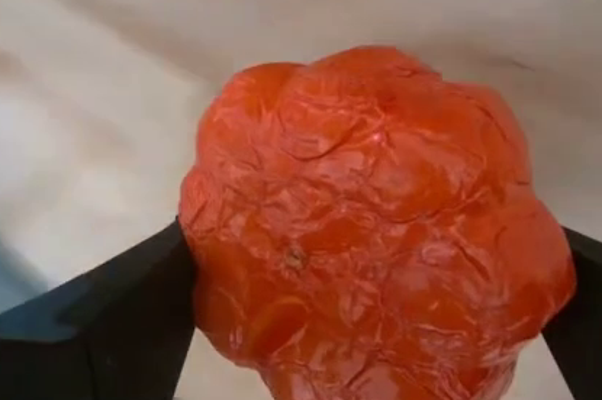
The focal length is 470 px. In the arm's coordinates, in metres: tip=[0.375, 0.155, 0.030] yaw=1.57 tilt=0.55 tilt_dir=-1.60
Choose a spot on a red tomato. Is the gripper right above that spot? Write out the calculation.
Red tomato: pixel (369, 228)
Where the gripper would land: (366, 232)
Gap right in the picture ≈ 0.013 m
Gap up in the picture ≈ 0.016 m
Picture right, in the arm's axes = (cos(yaw), sin(yaw)) = (cos(1.57), sin(1.57)) = (0.001, 1.000)
Picture up, in the arm's axes = (-sin(yaw), cos(yaw)) = (-1.000, 0.001)
Move = gap right × picture right + gap up × picture up = 0.013 × (0.001, 1.000) + 0.016 × (-1.000, 0.001) = (-0.016, 0.013) m
Target = tip + move = (0.375, 0.155) + (-0.016, 0.013) = (0.359, 0.168) m
Length of the move = √((-0.016)² + 0.013²) = 0.021 m
Lined up (within 0.02 m)? 0.021 ≥ 0.02, so no
